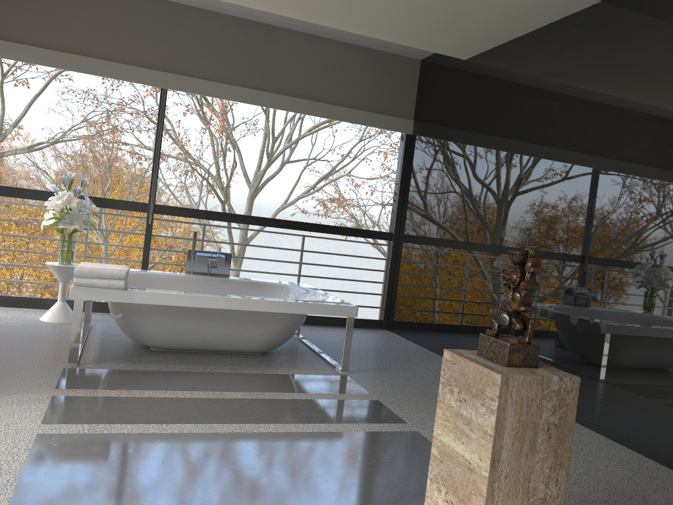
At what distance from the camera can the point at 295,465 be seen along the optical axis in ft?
8.47

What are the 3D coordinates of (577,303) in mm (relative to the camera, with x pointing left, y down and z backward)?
(-1588, 334, -3856)

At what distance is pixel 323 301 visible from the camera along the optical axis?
4.35 m

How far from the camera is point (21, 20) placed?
16.7 ft

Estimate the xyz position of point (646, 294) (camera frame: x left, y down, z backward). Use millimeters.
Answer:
(-1780, 241, -3350)

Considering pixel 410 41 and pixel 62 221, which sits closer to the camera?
pixel 62 221

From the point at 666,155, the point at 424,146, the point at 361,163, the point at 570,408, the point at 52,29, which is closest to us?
the point at 570,408

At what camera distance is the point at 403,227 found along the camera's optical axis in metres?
6.37

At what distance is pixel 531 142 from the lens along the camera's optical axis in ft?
14.6

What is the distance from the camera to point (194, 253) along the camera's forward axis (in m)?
5.24

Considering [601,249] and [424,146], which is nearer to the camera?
[601,249]

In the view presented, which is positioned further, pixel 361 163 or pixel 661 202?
pixel 361 163

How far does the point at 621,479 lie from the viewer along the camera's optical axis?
9.45 ft

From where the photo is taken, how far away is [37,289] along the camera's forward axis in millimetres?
48426

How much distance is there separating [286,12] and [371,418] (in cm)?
334

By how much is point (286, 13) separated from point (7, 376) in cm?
342

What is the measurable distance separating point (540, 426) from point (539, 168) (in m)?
2.98

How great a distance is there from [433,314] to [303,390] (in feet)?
7.14

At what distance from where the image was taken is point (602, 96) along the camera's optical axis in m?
3.82

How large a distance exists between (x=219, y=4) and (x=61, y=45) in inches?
57.5

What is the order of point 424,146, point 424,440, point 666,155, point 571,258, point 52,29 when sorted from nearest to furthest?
1. point 424,440
2. point 666,155
3. point 571,258
4. point 52,29
5. point 424,146

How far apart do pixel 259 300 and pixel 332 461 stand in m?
1.60

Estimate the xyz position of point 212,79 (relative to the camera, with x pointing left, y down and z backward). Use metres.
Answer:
(1.21, -1.69, -5.66)
